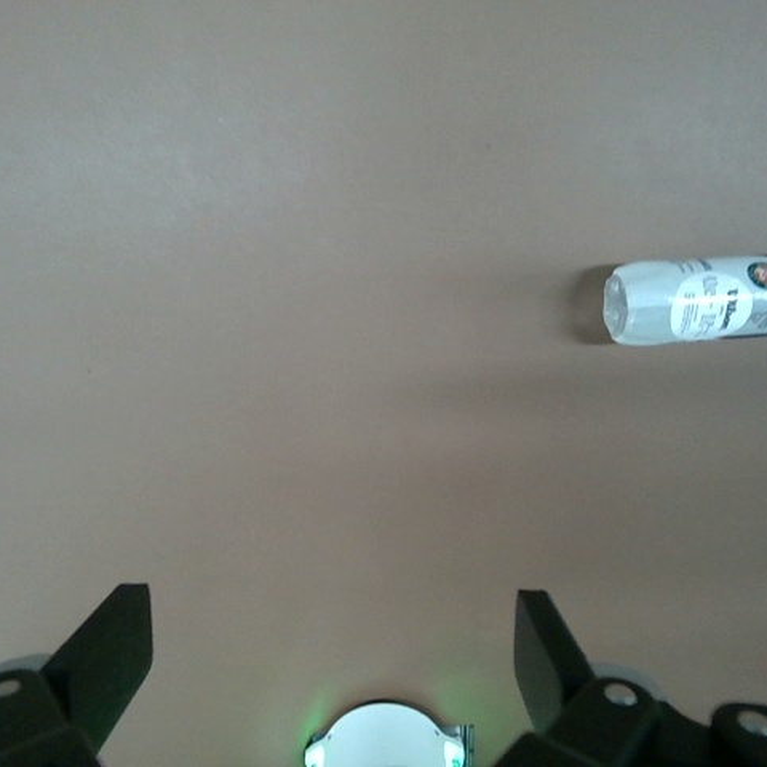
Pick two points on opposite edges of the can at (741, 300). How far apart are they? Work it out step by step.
Physical size: about 7.1 cm
Opposite edges: (739, 255), (744, 337)
Size in pixels = sqrt((744 - 739)^2 + (337 - 255)^2) = 82 px
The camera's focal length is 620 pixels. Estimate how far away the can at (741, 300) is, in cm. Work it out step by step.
Distance = focal length * physical size / size in pixels = 620 * 7.1 / 82 = 53.7 cm
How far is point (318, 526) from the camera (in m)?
0.66
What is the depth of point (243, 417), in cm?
62.9
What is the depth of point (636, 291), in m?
0.53
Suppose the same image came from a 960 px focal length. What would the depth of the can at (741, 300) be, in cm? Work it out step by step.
Distance = focal length * physical size / size in pixels = 960 * 7.1 / 82 = 83.1 cm
